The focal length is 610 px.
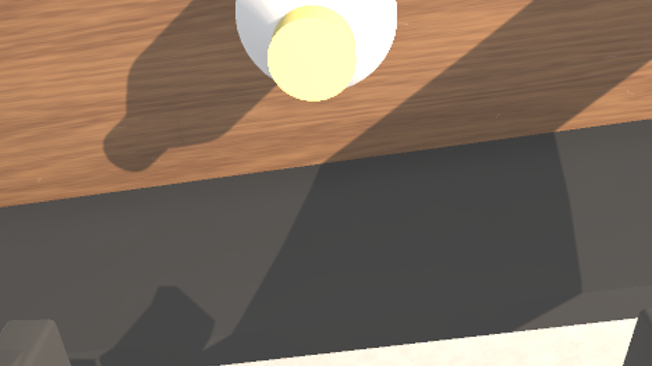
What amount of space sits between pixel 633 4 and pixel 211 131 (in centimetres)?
25.6

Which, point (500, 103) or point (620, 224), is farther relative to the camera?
point (500, 103)

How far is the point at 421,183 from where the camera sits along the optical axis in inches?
13.97

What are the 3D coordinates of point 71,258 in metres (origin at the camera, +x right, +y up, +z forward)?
(-0.145, -0.043, 0.354)

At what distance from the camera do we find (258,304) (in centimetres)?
29.5

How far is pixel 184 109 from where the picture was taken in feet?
1.224

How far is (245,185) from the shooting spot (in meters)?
0.386

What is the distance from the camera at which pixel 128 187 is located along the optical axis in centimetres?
40.6

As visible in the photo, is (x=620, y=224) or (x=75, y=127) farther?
(x=75, y=127)

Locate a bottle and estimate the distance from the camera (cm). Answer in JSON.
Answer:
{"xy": [316, 7], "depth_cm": 20.5}

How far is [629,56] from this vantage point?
34.6 centimetres

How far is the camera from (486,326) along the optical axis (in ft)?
0.906

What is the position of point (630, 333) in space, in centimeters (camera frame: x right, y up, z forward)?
(91.4, -45.2, 179.4)

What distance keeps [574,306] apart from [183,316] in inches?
7.19

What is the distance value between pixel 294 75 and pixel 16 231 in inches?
10.44

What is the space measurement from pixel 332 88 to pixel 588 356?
1.921 m

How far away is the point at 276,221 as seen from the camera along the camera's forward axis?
34.8 cm
